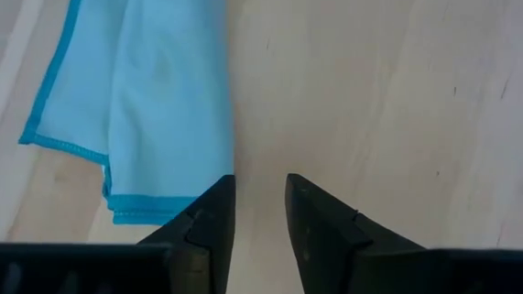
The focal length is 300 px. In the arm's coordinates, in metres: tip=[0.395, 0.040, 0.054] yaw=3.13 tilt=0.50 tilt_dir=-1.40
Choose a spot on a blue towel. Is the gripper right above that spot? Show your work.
Blue towel: at (160, 99)
Spot straight below the gripper: (264, 185)
Gap right in the picture ≈ -0.058 m
Gap up in the picture ≈ 0.048 m
Picture right, in the arm's axes = (cos(yaw), sin(yaw)) = (cos(3.13), sin(3.13)) = (-1.000, 0.012)
Picture up, in the arm's axes = (-sin(yaw), cos(yaw)) = (-0.012, -1.000)
Move = gap right · picture right + gap up · picture up = -0.058 · (-1.000, 0.012) + 0.048 · (-0.012, -1.000) = (0.057, -0.049) m
Goal = tip + move = (0.395, 0.040) + (0.057, -0.049) = (0.452, -0.009) m
Distance to move = √(0.057² + (-0.049)²) = 0.075 m
Lined up (within 0.02 m)? 0.075 ≥ 0.02, so no
